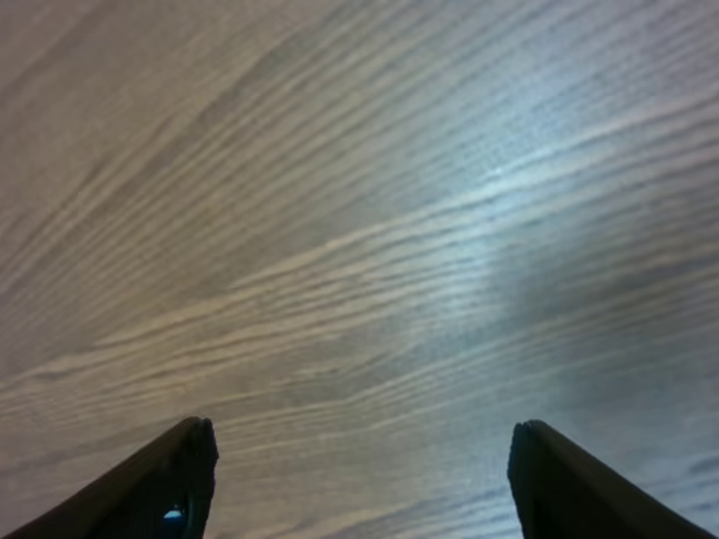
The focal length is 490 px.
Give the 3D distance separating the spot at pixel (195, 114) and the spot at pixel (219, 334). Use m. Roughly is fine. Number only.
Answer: 0.15
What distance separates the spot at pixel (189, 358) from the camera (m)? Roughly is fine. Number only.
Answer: 0.34
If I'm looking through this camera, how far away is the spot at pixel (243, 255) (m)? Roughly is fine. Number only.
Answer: 0.31
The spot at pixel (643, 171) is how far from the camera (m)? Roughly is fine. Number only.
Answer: 0.22
